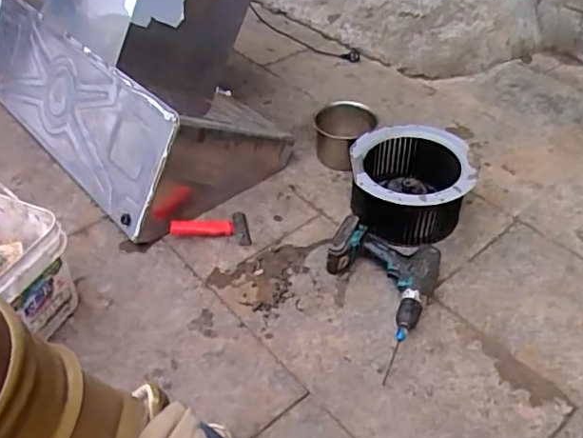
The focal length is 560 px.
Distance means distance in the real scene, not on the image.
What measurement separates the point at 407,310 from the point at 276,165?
1.751 ft

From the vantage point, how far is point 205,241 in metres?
1.174

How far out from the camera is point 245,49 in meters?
1.898

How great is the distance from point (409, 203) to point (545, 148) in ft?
1.876

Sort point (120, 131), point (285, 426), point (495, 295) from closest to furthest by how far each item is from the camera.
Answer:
point (285, 426), point (495, 295), point (120, 131)

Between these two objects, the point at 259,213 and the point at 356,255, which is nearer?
the point at 356,255

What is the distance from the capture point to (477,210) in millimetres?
1234

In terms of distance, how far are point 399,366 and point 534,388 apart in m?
0.222

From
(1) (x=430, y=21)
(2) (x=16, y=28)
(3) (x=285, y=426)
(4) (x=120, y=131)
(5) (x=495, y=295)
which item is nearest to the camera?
(3) (x=285, y=426)

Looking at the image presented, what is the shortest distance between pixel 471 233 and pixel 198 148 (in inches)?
25.88

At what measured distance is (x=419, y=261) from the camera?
105.3cm

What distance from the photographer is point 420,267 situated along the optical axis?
1.047m

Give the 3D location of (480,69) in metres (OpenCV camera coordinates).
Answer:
(0.595, -0.471, 1.733)

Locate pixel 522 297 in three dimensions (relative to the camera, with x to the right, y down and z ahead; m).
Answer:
(0.438, 0.148, 1.056)

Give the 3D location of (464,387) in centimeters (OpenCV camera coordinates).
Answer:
(28.5, 27.5, 92.5)

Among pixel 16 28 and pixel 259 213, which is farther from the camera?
pixel 16 28

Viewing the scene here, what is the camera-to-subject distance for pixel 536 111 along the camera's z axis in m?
1.548

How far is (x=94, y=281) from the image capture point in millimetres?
1089

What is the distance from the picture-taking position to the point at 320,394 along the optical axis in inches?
36.06

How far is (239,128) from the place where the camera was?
122.6 cm

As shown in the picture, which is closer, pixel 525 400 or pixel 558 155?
pixel 525 400

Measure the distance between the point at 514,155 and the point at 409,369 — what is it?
71.4cm

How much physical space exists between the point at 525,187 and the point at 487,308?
0.413 m
